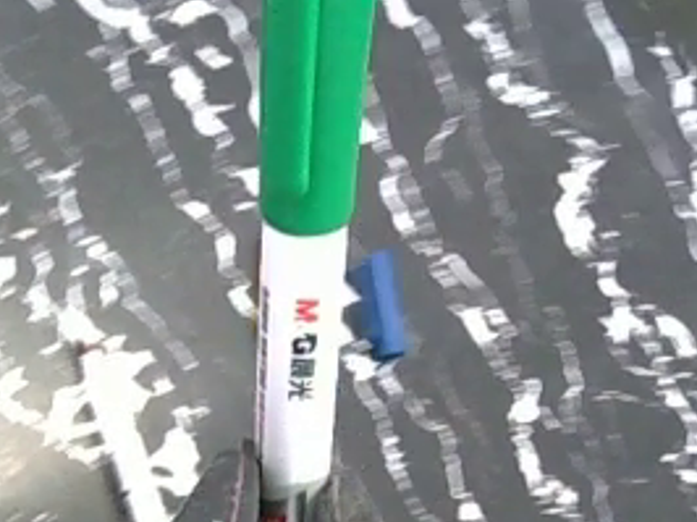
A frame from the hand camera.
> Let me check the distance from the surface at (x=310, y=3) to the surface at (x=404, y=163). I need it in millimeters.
343 millimeters
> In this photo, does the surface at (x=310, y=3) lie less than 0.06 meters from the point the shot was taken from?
No
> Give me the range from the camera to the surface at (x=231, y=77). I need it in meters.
0.41 meters
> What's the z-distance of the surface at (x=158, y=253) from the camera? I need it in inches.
14 inches
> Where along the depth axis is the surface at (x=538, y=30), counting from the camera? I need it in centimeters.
53 centimeters
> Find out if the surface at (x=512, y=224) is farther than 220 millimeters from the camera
Yes
